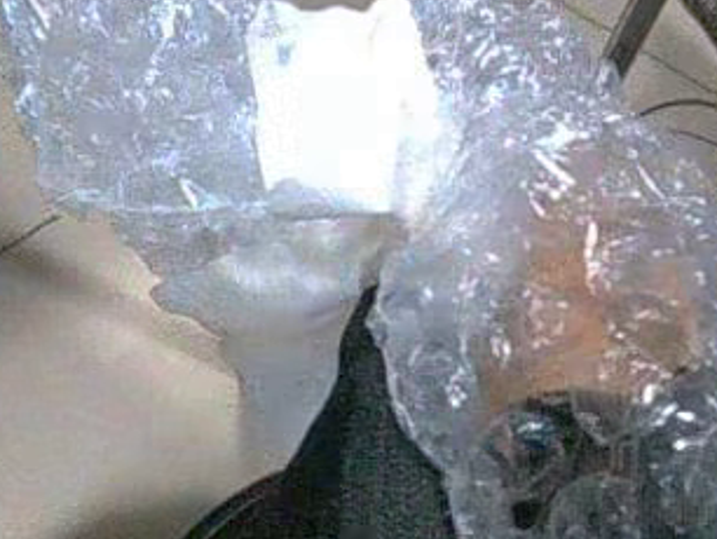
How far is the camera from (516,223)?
7.9 cm

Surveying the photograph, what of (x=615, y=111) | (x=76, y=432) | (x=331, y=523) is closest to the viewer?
(x=331, y=523)

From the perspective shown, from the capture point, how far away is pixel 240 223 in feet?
0.361

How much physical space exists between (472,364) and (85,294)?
86.2 centimetres

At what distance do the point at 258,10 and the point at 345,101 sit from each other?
0.017 metres

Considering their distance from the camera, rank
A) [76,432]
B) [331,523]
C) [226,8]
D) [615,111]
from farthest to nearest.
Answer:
[76,432] → [226,8] → [615,111] → [331,523]

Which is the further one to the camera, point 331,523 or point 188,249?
point 188,249

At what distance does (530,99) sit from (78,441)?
0.782m

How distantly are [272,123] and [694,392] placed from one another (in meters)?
0.057

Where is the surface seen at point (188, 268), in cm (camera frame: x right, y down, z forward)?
(-2.0, 0.0, 11.5)

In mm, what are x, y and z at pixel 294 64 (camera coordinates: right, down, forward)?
(-7, -23, 108)

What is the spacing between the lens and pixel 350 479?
6.6cm

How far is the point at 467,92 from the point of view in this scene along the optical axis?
0.097 meters

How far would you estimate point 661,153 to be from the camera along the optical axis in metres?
0.083

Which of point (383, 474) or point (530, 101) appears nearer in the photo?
point (383, 474)

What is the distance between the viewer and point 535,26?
0.103 metres

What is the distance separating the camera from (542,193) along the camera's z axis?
0.080 meters

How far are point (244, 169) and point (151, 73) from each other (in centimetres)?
1.6

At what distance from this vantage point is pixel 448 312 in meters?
0.074

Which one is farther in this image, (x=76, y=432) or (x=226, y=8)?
(x=76, y=432)

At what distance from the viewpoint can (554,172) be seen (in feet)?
0.266

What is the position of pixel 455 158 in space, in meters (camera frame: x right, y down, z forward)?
(0.009, -0.011, 0.091)

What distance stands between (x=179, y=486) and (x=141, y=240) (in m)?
0.712
